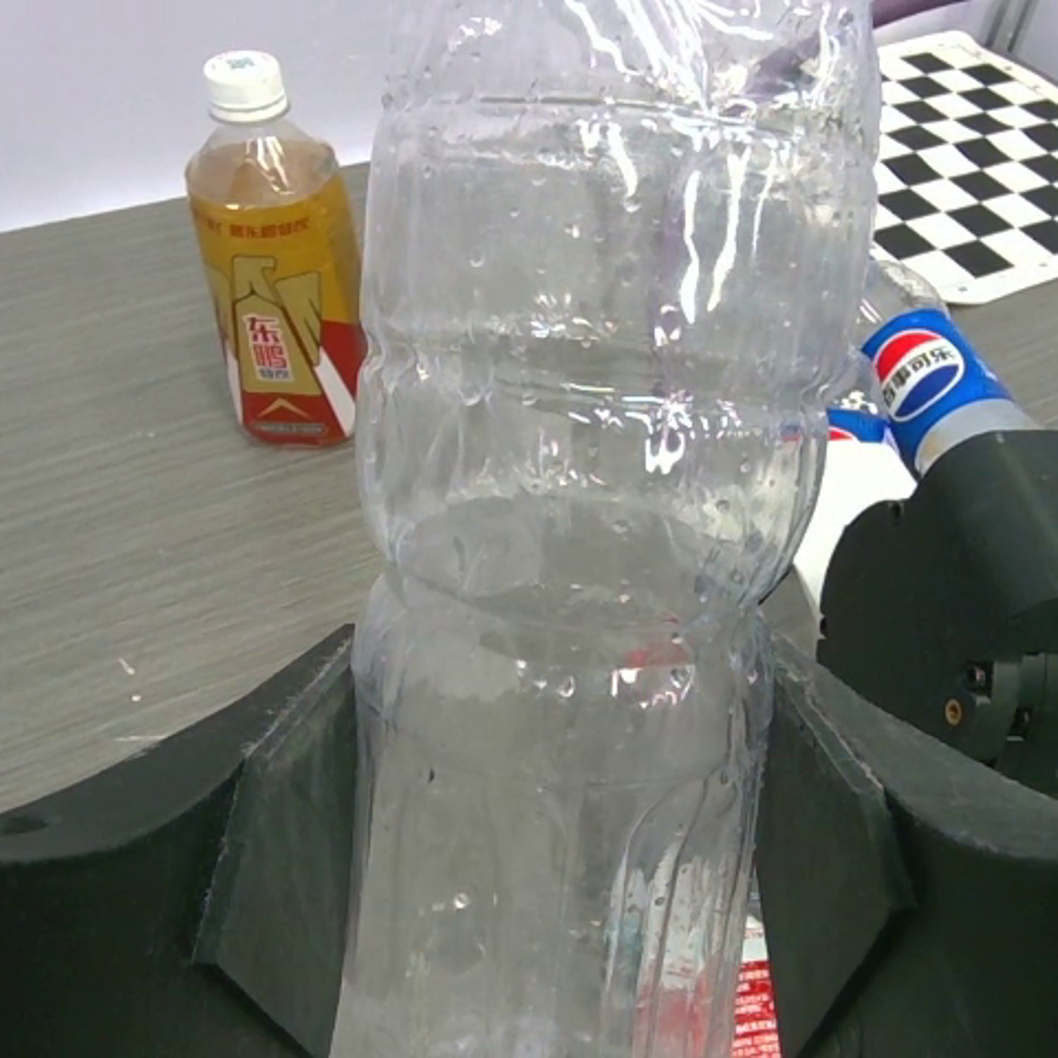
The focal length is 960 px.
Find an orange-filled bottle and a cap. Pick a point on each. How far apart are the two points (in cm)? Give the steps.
Orange-filled bottle: pixel (270, 199), depth ≈ 39.4 cm
Cap: pixel (243, 71), depth ≈ 37.5 cm
Difference in the image plane ≈ 4.4 cm
Depth difference = 39.4 − 37.5 = 1.9 cm
Distance = √(difference in the image plane² + depth difference²) = √(4.4² + 1.9²) = 4.8 cm
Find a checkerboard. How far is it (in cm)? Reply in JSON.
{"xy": [1028, 192], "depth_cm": 71.5}
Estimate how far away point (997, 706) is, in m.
0.150
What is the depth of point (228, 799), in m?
0.083
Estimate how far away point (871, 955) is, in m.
0.079
